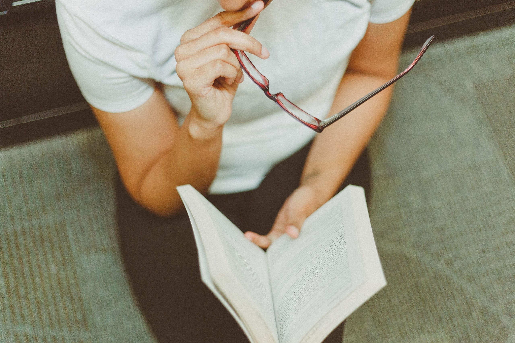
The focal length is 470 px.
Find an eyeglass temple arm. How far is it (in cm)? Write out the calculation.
Location: (377, 90)
Endpoints: (323, 127), (434, 37)
Apparent span = √((434 - 323)² + (127 - 37)²) = 143 px
Actual span ≈ 12.5 cm
Depth = focal length × actual span / apparent span = 470 × 12.5 / 143 = 41.1 cm
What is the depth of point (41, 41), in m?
0.593
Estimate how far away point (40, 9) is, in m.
0.552
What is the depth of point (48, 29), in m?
0.578
